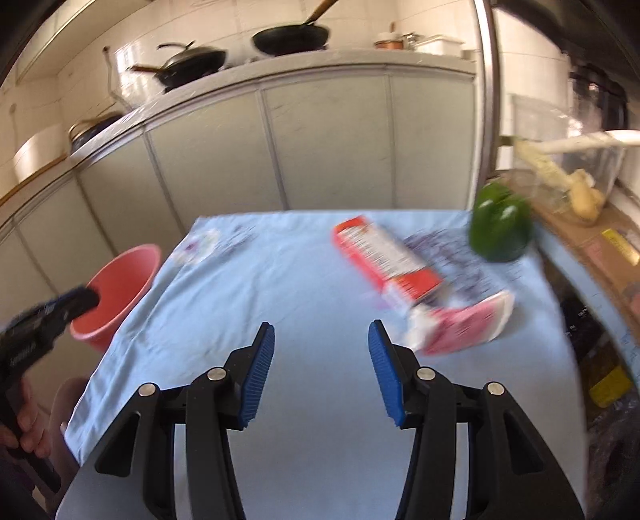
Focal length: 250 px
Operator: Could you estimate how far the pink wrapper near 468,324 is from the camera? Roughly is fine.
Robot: 16 centimetres
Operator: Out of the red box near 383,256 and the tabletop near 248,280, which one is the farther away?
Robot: the tabletop
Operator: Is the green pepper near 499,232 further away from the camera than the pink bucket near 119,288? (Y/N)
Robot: N
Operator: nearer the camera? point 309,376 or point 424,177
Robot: point 309,376
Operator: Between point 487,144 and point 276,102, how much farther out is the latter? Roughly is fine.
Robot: 30 centimetres
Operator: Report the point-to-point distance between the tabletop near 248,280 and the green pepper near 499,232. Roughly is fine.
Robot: 29 centimetres
